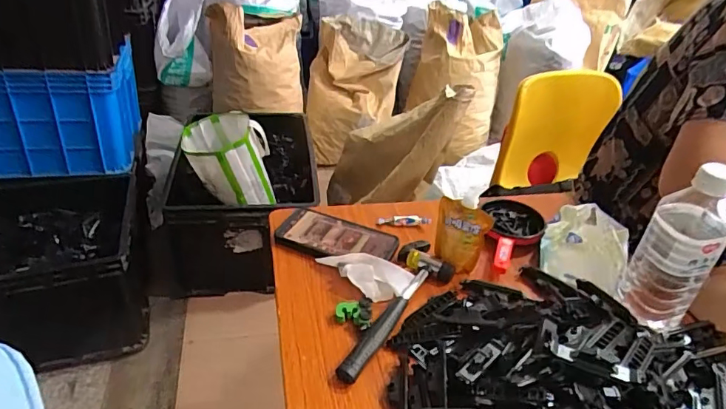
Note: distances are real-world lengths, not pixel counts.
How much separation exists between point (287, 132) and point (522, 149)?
3.128 feet

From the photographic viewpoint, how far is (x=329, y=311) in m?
0.57

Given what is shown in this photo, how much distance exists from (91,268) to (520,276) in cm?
96.0

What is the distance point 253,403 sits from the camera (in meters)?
1.21

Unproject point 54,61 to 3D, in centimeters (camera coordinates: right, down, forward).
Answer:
(-84.6, -39.3, 130.2)

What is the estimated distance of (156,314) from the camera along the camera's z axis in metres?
1.38

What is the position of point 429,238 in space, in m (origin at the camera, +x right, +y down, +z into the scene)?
(0.097, 0.051, 0.725)

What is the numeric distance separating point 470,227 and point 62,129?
4.117ft

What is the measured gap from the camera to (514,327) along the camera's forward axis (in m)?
0.53

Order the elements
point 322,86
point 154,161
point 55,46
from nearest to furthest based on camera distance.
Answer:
point 55,46, point 154,161, point 322,86

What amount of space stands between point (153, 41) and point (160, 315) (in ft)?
4.06

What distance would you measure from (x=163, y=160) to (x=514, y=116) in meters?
1.37

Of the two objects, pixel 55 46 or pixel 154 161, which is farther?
pixel 154 161

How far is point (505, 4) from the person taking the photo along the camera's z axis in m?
2.63

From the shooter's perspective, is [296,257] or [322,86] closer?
[296,257]

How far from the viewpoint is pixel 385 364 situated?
0.52 m

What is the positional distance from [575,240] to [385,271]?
26.0 centimetres

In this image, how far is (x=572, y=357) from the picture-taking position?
1.505ft

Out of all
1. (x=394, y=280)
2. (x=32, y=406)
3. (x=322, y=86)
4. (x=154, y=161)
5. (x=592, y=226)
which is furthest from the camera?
(x=322, y=86)

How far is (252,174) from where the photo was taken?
4.206 ft

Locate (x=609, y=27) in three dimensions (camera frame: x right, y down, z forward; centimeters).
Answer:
(118.5, -85.0, 240.1)

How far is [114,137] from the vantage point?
4.650ft

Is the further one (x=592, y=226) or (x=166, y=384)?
(x=166, y=384)
